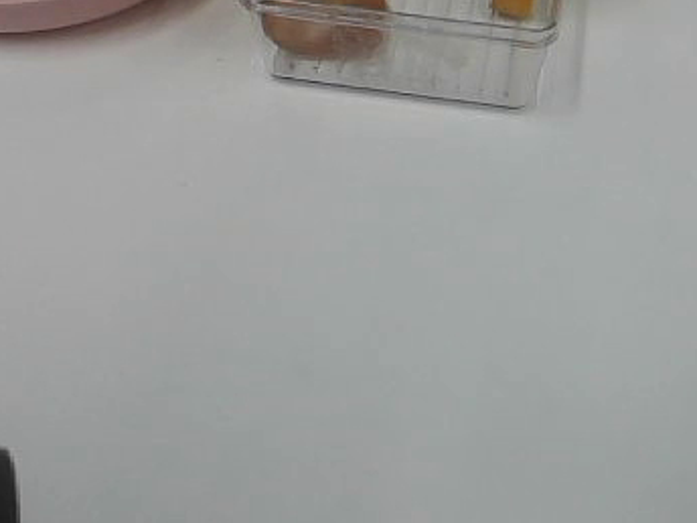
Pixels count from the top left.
How far does the spot at pixel 606,398 lie from the point of view of this shot? (in meters) Just the number. 0.36
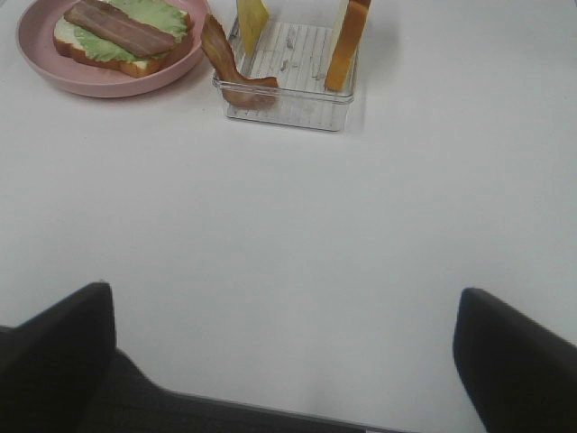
How far does the spot at pixel 6,343 lie from the point of view of this shot? (in meters) Just the number. 0.08
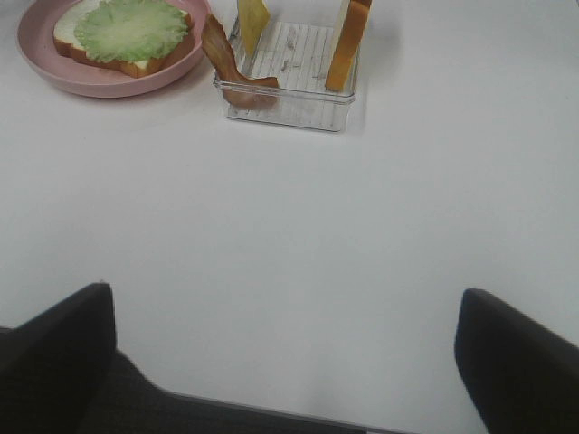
How far does the spot at pixel 351,242 lie from the point of view of this shot? (in meters) Just the number. 0.38
